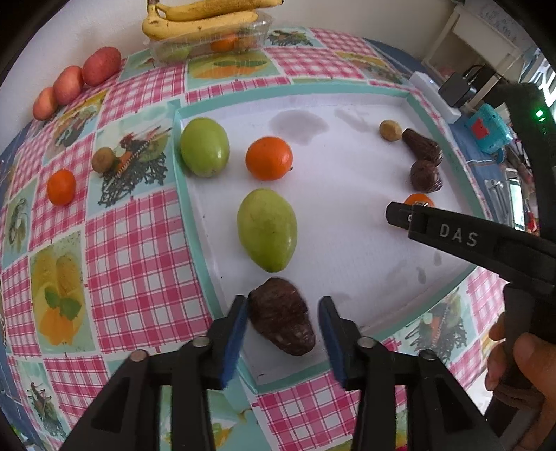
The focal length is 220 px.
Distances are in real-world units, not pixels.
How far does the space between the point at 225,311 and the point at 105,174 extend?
18.4 centimetres

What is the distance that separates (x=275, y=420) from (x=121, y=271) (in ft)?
0.561

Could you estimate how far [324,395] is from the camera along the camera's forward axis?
0.407ft

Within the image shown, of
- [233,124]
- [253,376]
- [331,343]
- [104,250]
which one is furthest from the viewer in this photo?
[233,124]

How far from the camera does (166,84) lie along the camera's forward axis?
8.10 inches

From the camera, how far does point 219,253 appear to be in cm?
15.1

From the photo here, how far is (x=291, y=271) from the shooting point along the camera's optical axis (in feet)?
0.501

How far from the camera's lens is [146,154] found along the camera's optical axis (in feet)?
0.577

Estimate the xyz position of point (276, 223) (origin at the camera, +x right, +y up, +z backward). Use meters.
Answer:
(-0.001, 0.001, -0.126)

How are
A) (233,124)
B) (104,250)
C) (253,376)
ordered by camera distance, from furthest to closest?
(233,124) > (104,250) > (253,376)

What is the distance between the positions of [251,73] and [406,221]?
0.239 m

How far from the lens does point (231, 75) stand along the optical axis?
0.705 ft

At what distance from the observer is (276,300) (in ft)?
0.353

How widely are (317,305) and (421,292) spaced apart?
10.4cm

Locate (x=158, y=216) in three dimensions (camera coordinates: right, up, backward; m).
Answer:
(-0.098, 0.009, -0.158)

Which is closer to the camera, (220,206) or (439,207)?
(220,206)

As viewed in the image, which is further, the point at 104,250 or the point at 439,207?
the point at 439,207

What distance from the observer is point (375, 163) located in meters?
0.195

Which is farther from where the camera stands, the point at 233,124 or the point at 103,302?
the point at 233,124

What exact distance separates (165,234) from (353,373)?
156 millimetres

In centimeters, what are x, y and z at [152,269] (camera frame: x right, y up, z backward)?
(-9.8, -3.2, -14.4)

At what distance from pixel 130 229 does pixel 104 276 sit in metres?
0.048

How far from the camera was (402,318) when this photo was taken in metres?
0.138
